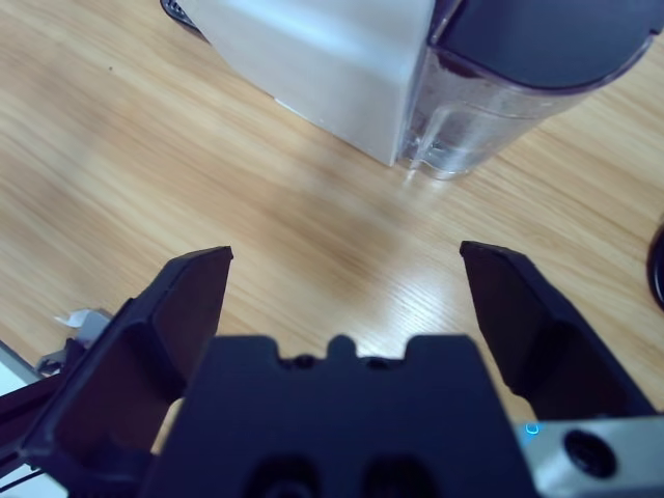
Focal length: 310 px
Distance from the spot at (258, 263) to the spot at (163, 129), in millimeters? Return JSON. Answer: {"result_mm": 162}
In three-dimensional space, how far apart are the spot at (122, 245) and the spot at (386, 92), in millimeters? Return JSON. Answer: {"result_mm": 301}
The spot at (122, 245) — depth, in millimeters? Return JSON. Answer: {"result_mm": 314}
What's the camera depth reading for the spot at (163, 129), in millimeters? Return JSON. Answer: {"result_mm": 302}
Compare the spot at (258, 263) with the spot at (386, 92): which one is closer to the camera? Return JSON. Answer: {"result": "spot at (386, 92)"}
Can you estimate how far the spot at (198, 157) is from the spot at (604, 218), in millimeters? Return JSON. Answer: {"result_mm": 373}
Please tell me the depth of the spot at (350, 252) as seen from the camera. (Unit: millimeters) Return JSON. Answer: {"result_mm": 289}
